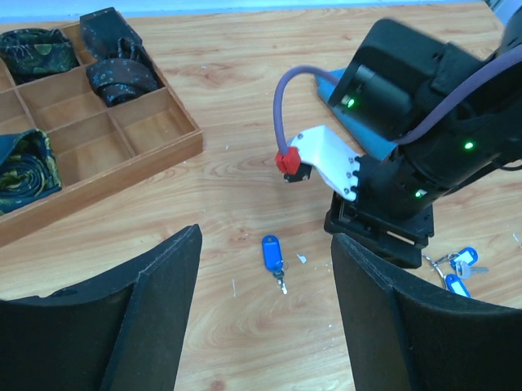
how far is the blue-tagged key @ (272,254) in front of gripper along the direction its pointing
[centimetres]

~12.2 cm

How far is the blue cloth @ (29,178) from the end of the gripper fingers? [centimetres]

~34.5 cm

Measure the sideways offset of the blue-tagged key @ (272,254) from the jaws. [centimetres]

Right by 0.6 cm

